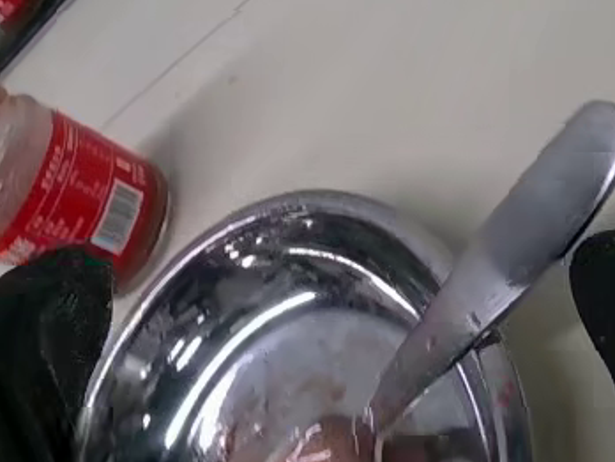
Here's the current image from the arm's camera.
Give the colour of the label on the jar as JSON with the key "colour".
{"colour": "red"}

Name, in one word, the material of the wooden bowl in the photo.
Metal

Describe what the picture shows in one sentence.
A shiny metal bowl with a metal utensil resting in it sits on a pale surface, next to a jar with a printed label, with dark gripper fingers at the edges.

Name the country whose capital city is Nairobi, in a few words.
Kenya

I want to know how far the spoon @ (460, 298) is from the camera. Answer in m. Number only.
0.112

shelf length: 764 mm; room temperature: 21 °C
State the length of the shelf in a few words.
764 mm

